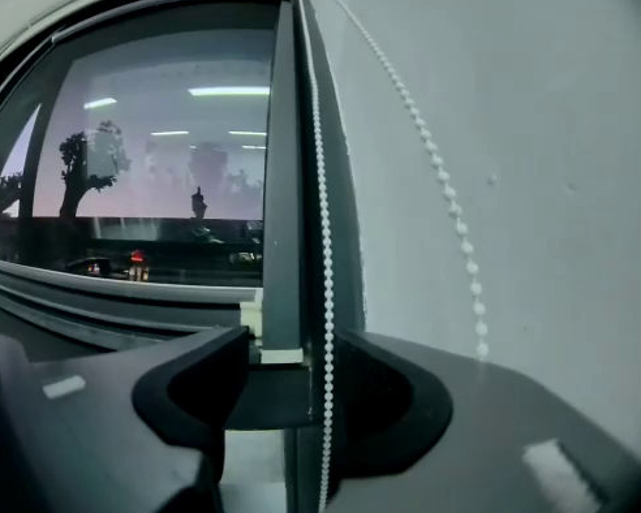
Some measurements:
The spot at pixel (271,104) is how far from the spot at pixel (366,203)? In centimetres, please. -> Approx. 16.2 cm
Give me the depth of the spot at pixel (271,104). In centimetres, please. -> Approx. 17.8 cm
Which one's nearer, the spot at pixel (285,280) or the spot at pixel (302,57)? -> The spot at pixel (285,280)
